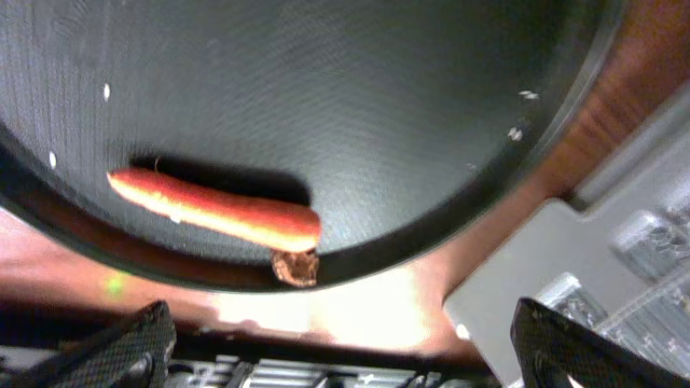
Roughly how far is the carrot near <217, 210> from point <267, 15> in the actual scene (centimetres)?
12
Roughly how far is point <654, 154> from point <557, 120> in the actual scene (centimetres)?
8
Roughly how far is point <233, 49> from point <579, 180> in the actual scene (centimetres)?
30
